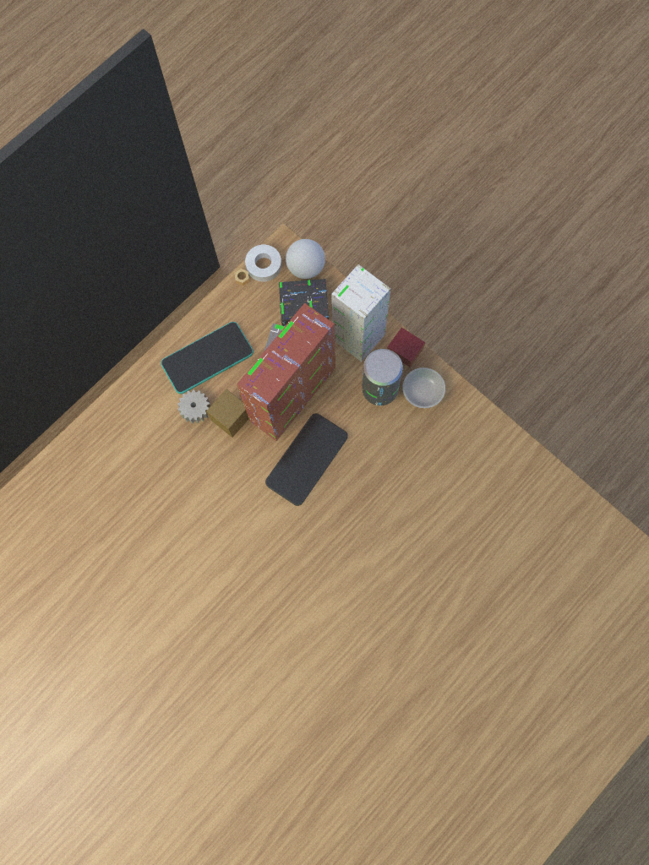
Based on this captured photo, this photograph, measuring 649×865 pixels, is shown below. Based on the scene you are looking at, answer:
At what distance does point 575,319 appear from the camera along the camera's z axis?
7.494ft

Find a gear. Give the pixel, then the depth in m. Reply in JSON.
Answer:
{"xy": [192, 402], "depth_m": 1.556}

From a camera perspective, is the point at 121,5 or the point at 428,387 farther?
the point at 121,5

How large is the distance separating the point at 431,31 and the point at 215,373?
151.2 centimetres

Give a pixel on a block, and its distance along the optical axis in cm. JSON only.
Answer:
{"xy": [406, 346], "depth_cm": 156.9}

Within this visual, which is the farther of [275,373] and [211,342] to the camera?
[211,342]

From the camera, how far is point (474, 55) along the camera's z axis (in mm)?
2509

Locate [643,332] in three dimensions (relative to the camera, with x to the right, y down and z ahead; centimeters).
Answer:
(83.4, -26.2, 227.1)

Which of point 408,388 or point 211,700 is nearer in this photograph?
point 211,700

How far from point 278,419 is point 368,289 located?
0.265 meters

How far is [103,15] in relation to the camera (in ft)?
8.430

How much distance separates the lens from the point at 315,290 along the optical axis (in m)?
1.605

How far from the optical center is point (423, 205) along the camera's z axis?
7.815 ft

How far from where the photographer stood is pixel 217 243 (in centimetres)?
236.3

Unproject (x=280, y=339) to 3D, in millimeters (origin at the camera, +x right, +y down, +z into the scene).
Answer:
(-69, -149, 1383)

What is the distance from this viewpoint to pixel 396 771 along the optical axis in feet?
4.612

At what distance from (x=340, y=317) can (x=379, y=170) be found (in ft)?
3.564

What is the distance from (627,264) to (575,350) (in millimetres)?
290

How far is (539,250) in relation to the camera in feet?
7.676
